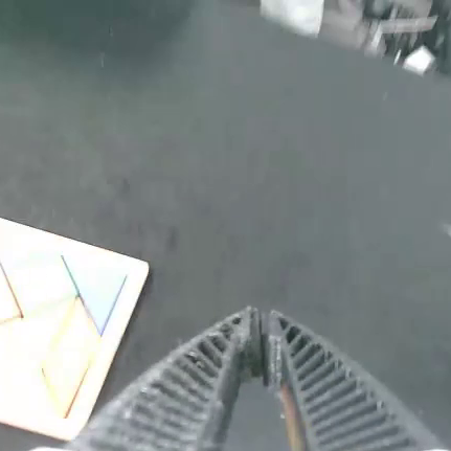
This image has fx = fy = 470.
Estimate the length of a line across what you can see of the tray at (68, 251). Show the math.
Physical size ≈ 12.3 cm
Opposite edges: (4, 422), (61, 235)
Size in the image = √((61 - 4)² + (422 - 235)²) = 195 px
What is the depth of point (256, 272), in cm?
35.2
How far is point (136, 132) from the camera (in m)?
0.380
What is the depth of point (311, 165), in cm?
40.0
